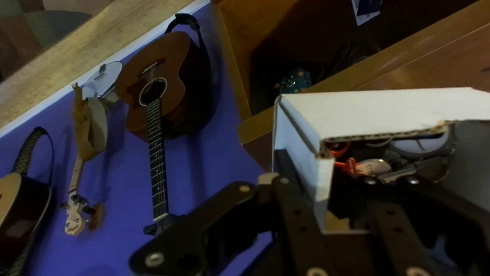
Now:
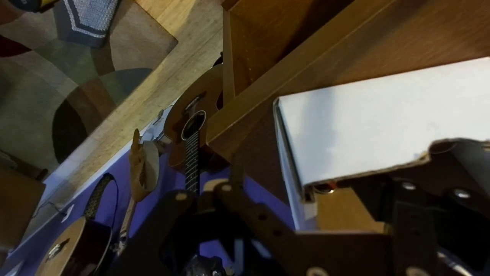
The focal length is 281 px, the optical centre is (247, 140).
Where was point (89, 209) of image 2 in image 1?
[20, 165]
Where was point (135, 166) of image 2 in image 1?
[81, 124]
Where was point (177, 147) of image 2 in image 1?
[134, 111]
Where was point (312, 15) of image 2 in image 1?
[287, 20]
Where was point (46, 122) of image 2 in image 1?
out of view
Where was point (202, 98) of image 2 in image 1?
[161, 64]
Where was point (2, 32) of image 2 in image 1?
out of view
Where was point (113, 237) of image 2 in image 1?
[53, 193]
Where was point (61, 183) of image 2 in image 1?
out of view
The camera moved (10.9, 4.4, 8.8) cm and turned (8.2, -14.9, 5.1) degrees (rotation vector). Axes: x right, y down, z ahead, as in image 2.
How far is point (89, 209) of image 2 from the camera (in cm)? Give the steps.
Same point in image 1: (20, 165)
Lens distortion: small
With the camera's turn undone = (20, 165) rotated by (-8.2, 14.9, -5.1) degrees = (122, 214)
Disparity in x = 122 − 89 = 33 px
Pixels from centre = 122 − 247 = -125 px
Depth = (focal length × move right − pixels from centre × move ahead) ÷ disparity = (281 × 10.9 − (-125) × 8.8) ÷ 33 = (3062.9 − (-1100)) ÷ 33 = 4162.9 ÷ 33 = 126.1 cm
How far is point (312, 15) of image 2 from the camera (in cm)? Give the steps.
Same point in image 1: (287, 20)
Lens distortion: small
With the camera's turn undone = (287, 20) rotated by (-8.2, 14.9, -5.1) degrees = (352, 53)
Disparity in x = 352 − 312 = 40 px
Pixels from centre = 352 − 247 = 105 px
Depth = (focal length × move right − pixels from centre × move ahead) ÷ disparity = (281 × 10.9 − 105 × 8.8) ÷ 40 = (3062.9 − 924) ÷ 40 = 2138.9 ÷ 40 = 53.5 cm
